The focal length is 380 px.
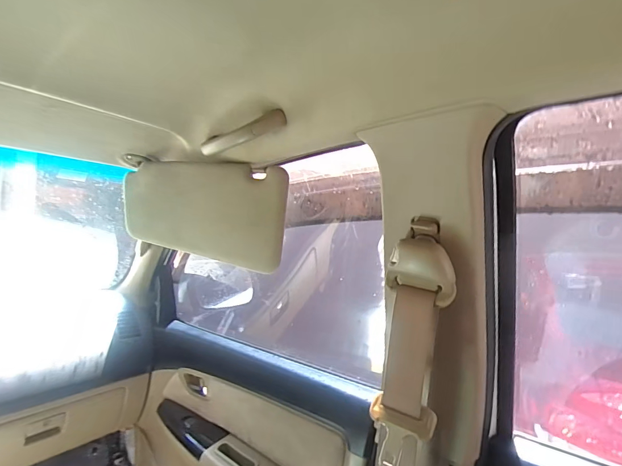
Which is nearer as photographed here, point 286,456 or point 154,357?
point 286,456

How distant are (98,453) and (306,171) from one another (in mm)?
1258

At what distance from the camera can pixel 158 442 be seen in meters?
1.176

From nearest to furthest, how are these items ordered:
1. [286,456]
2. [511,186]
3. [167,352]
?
[511,186] < [286,456] < [167,352]

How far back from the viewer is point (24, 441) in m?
0.906

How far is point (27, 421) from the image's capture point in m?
0.884

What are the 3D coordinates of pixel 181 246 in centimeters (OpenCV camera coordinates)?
(-23.6, 2.5, 69.2)

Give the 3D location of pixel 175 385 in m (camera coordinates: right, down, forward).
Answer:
(-0.376, 0.422, 1.051)

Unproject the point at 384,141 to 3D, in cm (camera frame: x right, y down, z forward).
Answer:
(8.6, -10.7, 44.0)

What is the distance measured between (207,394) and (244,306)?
17.11 inches

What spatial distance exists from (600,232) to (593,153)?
4.619 feet

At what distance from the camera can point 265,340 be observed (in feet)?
4.720

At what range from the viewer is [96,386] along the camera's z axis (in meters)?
1.021

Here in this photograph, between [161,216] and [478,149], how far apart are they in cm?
55.8

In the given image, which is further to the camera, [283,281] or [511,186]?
[283,281]

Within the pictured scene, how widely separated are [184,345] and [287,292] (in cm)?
56.5

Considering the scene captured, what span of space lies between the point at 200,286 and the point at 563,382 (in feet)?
4.117

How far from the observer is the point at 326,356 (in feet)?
5.688

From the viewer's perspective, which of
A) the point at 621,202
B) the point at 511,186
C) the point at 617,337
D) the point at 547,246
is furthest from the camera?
the point at 547,246

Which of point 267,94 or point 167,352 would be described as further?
point 167,352

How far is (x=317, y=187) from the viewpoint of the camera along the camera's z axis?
2.078 ft

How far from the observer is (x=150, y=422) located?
119.3cm

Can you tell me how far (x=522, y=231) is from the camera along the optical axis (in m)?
1.518
